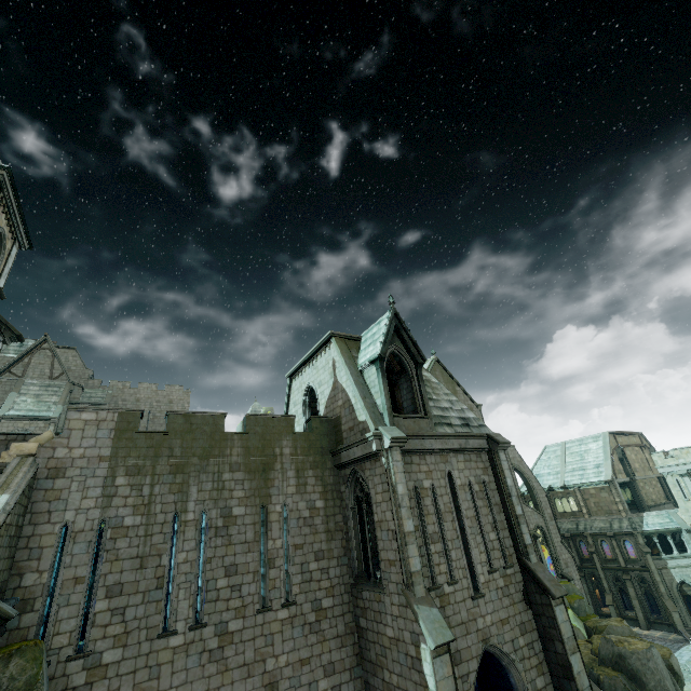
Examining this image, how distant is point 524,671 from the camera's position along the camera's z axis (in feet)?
43.1

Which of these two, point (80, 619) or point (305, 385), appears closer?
point (80, 619)

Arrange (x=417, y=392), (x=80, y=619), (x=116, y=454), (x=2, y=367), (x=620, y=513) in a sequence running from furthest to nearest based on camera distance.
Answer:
(x=620, y=513) → (x=2, y=367) → (x=417, y=392) → (x=116, y=454) → (x=80, y=619)

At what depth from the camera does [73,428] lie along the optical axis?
40.1 feet

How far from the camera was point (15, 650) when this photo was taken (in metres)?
8.48

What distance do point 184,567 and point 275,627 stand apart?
4.04 meters

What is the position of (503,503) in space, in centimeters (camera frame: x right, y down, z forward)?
(743, 743, 1623)

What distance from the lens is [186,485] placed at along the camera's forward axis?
13188 mm

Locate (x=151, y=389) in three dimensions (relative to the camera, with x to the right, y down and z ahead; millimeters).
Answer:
(-26294, 5933, 46875)

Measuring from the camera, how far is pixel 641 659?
17.3 metres

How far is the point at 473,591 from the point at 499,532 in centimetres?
283

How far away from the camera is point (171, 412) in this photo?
552 inches

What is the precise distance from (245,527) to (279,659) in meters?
4.44

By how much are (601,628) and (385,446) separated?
23100 millimetres

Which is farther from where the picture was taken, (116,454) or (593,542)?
(593,542)

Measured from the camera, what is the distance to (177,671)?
35.4ft

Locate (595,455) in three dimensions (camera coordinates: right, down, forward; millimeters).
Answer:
(33278, 14591, 46000)

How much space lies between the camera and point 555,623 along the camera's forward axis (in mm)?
13703

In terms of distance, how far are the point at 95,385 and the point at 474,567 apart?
156ft

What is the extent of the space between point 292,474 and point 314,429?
2416 millimetres

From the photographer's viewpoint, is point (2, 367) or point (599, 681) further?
point (2, 367)

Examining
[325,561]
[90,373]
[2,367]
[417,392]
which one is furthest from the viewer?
[90,373]

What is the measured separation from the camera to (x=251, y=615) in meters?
12.4
